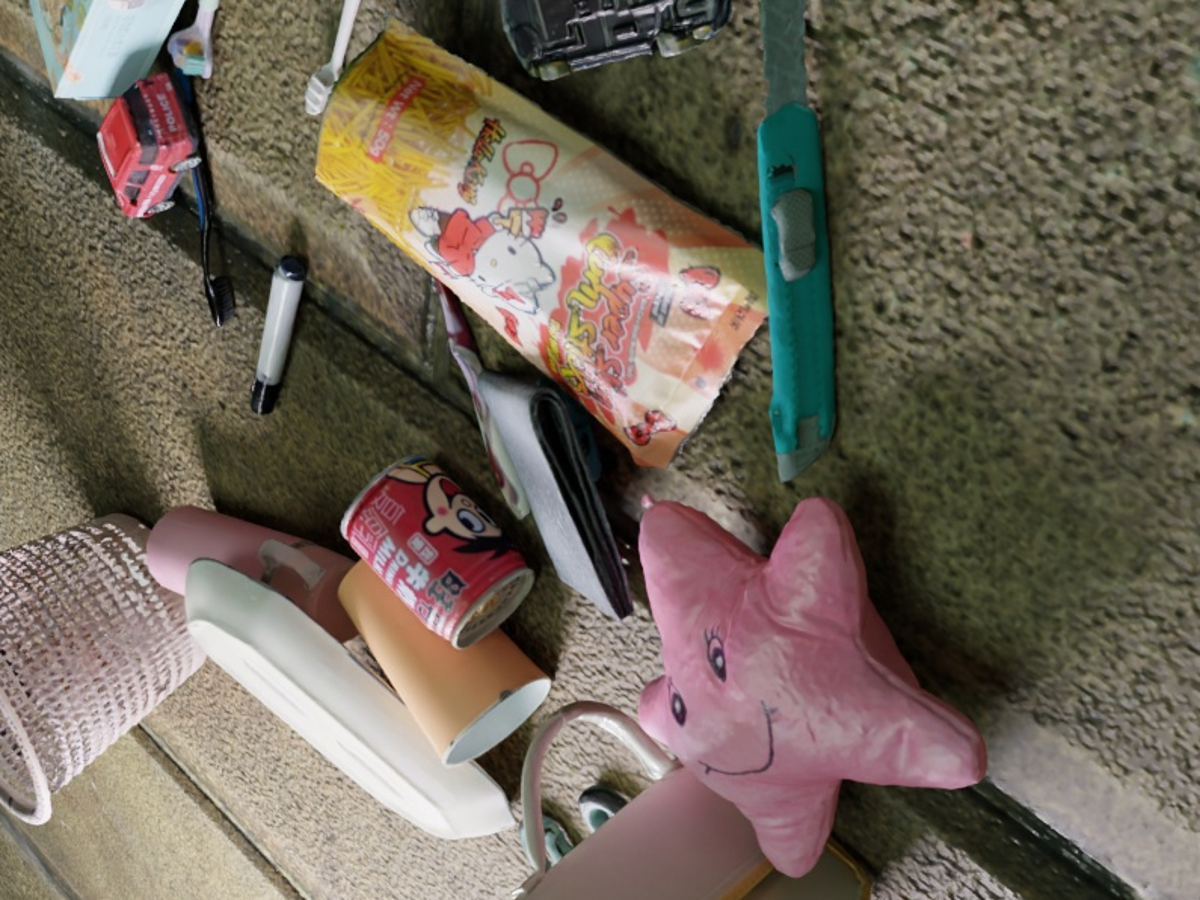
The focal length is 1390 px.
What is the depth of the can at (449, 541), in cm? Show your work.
Edges: (372, 480), (505, 620)
Actual size ≈ 10.6 cm
Apparent size = √((505 - 372)² + (620 - 480)²) = 193 px
Distance from the camera = focal length × actual size / apparent size = 1390 × 10.6 / 193 = 76.3 cm
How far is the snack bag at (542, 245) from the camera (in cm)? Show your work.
Edges: (353, 60), (724, 385)
Actual size ≈ 21.6 cm
Apparent size = √((724 - 353)² + (385 - 60)²) = 493 px
Distance from the camera = focal length × actual size / apparent size = 1390 × 21.6 / 493 = 60.9 cm
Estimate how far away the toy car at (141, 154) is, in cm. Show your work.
Edges: (127, 89), (171, 205)
Actual size ≈ 7.2 cm
Apparent size = √((171 - 127)² + (205 - 89)²) = 124 px
Distance from the camera = focal length × actual size / apparent size = 1390 × 7.2 / 124 = 80.7 cm
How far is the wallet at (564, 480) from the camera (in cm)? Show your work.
Edges: (513, 377), (616, 618)
Actual size ≈ 12.8 cm
Apparent size = √((616 - 513)² + (618 - 377)²) = 262 px
Distance from the camera = focal length × actual size / apparent size = 1390 × 12.8 / 262 = 67.9 cm
